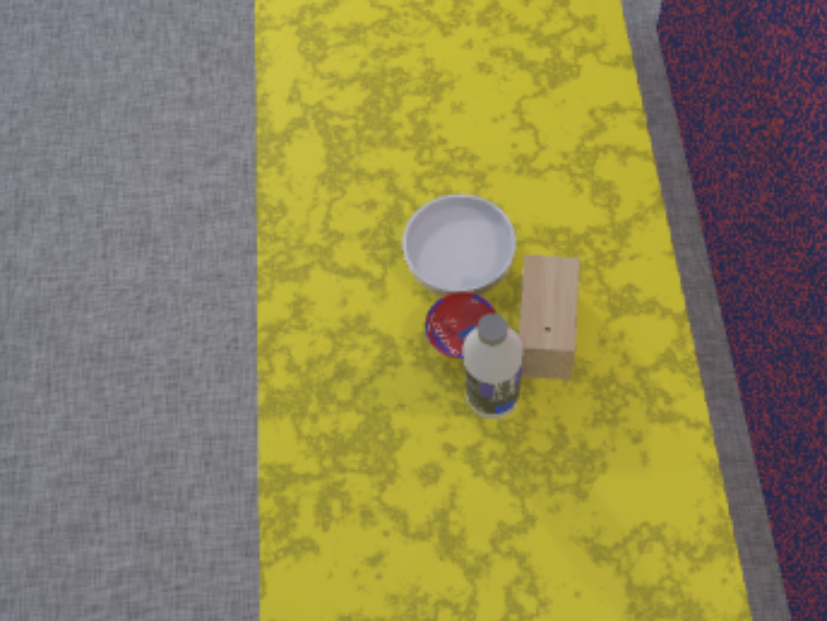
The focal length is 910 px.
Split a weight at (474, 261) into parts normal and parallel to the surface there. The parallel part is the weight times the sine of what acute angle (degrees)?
0°
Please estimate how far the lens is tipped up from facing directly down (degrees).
29°
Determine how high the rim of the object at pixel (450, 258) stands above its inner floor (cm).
2.0 centimeters
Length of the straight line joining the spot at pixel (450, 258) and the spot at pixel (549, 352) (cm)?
21.1 centimeters
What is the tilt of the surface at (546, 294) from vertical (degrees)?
90°
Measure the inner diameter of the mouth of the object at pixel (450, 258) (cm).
13.2 centimeters
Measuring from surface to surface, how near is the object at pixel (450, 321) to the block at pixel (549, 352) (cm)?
2.5 centimeters
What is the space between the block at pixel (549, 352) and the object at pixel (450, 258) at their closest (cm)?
2.5 centimeters
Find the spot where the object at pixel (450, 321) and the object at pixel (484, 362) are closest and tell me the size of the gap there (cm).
1.0 centimeters
